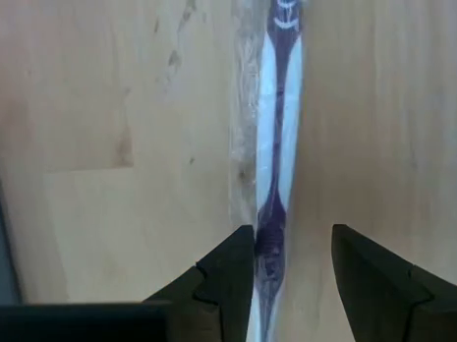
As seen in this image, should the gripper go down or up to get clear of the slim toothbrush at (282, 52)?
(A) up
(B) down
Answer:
B
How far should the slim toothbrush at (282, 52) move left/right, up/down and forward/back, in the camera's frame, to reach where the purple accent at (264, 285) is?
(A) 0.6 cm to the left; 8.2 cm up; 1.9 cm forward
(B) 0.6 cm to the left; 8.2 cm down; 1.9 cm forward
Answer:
B
